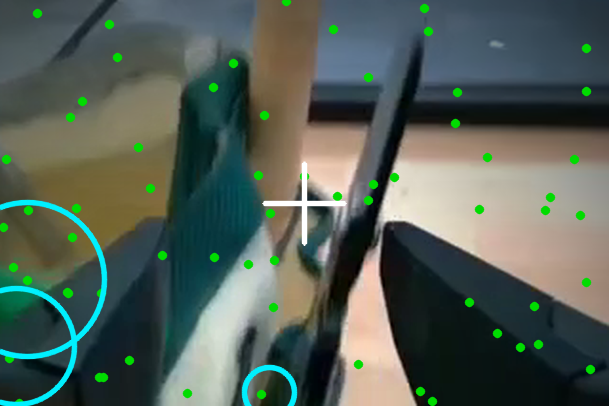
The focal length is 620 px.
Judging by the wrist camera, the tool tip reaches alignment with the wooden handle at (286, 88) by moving up.
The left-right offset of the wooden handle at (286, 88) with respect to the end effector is 6 millimeters to the right.
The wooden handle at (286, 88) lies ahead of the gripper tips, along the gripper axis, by 67 millimeters.
